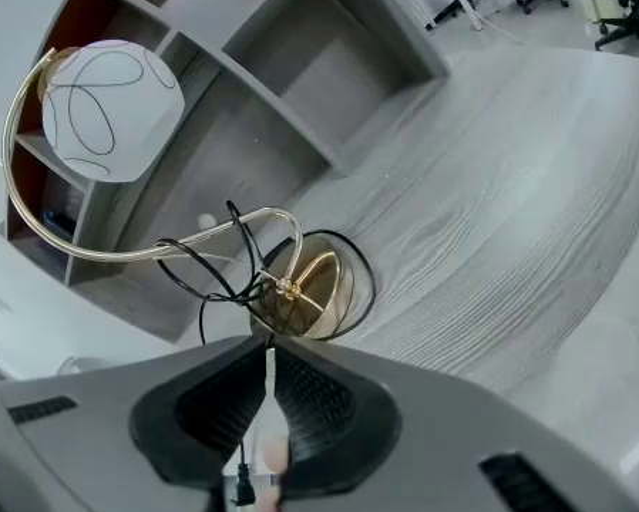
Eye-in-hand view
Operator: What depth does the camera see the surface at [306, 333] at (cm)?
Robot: The depth is 21.9 cm.
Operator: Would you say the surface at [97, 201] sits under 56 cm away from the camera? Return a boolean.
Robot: true
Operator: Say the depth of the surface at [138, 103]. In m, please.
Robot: Its depth is about 0.087 m.
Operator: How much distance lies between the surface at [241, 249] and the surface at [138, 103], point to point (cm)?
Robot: About 42.0 cm.
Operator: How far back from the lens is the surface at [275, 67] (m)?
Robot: Roughly 0.288 m from the viewpoint.
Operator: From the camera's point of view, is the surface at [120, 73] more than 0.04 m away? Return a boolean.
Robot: true
